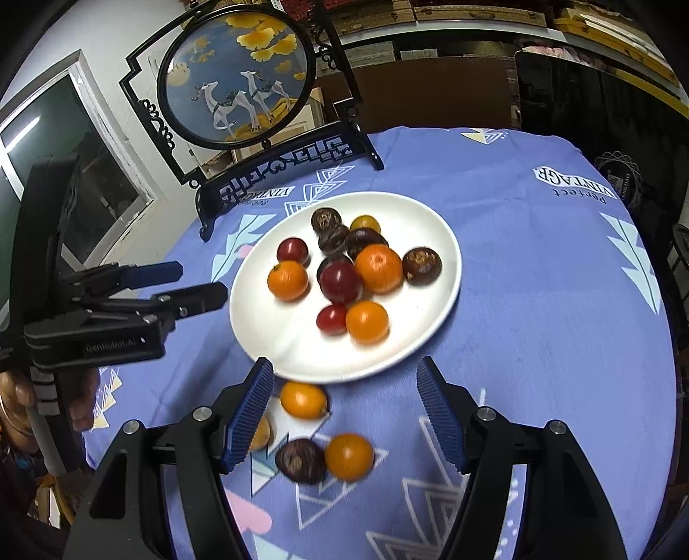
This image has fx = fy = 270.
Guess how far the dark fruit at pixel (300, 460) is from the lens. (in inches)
Maybe 6.9 in.

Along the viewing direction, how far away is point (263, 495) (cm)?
Somewhere near 17.7 cm.

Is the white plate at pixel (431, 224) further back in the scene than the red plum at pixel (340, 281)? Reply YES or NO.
YES

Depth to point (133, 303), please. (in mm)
Maybe 101 mm.

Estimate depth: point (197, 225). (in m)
Roughly 0.550 m.

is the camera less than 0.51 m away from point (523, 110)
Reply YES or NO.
NO

